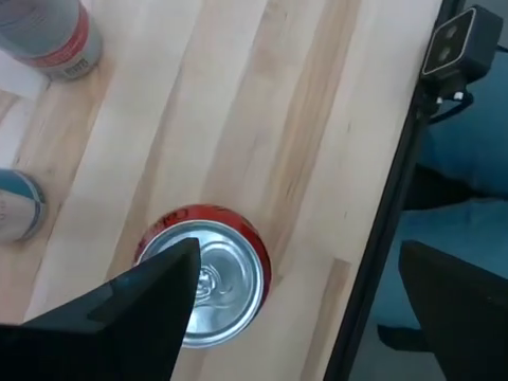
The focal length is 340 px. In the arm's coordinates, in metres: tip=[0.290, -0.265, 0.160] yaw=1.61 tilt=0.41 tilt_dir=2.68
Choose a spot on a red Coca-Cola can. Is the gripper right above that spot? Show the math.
Red Coca-Cola can: pixel (235, 278)
Spot straight below the gripper: (240, 220)
Offset right in the picture ≈ -0.017 m
Offset up in the picture ≈ -0.017 m
Picture right, in the arm's axes = (cos(yaw), sin(yaw)) = (cos(1.61), sin(1.61)) = (-0.039, 0.999)
Picture up, in the arm's axes = (-sin(yaw), cos(yaw)) = (-0.999, -0.039)
Move = offset right × picture right + offset up × picture up = -0.017 × (-0.039, 0.999) + (-0.017) × (-0.999, -0.039) = (0.018, -0.016) m
Target = tip + move = (0.290, -0.265) + (0.018, -0.016) = (0.308, -0.281) m
Length of the move = √(0.018² + (-0.016)²) = 0.024 m
Lined up (within 0.02 m)? 0.024 ≥ 0.02, so no
